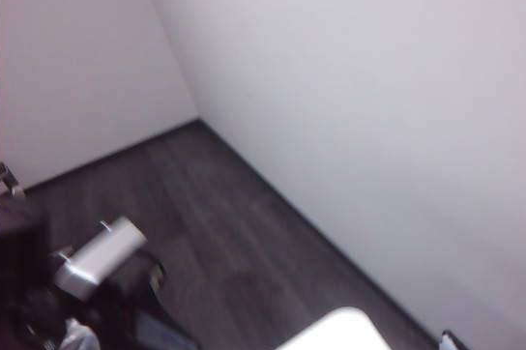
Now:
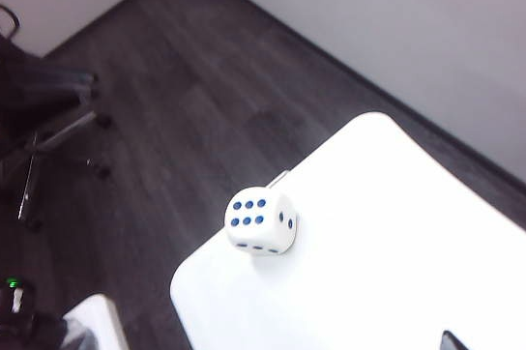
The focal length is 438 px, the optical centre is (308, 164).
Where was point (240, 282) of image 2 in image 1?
out of view
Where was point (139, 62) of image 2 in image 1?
[132, 204]
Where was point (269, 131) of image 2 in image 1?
[245, 296]
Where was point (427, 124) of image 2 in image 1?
[404, 315]
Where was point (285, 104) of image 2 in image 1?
[266, 270]
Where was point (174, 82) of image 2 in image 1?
[161, 229]
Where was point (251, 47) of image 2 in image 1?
[243, 208]
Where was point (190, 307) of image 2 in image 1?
out of view
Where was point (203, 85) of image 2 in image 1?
[189, 237]
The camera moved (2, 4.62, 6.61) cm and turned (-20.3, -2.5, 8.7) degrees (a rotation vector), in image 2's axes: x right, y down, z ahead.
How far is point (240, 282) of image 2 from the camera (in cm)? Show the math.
Same point in image 1: out of view, so can't triangulate
Estimated depth ≈ 67.3 cm
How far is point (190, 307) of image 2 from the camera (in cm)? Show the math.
Same point in image 1: out of view, so can't triangulate
Estimated depth ≈ 68.1 cm
